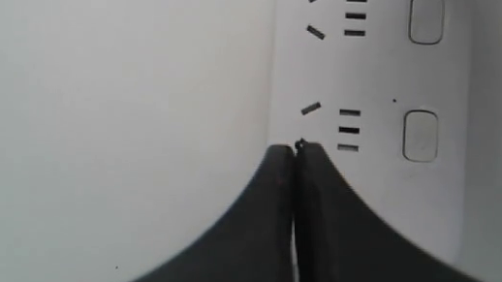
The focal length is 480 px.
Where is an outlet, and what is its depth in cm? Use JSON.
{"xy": [373, 11], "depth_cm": 17.8}
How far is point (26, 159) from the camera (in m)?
0.222
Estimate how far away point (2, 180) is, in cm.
22.3
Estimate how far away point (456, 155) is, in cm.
17.2
